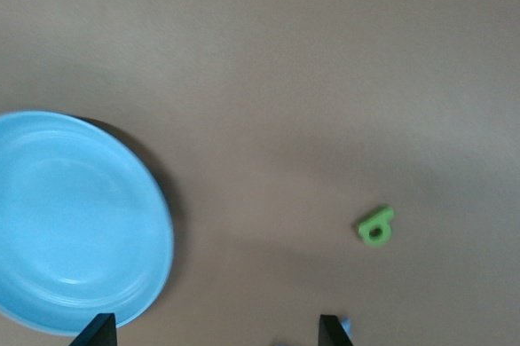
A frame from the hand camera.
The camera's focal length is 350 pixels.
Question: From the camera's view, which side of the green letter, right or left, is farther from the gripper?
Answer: right

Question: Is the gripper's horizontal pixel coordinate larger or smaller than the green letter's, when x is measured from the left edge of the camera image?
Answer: smaller

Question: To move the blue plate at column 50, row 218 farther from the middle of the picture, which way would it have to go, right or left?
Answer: left

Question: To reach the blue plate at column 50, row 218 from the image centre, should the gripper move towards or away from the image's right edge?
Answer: away from

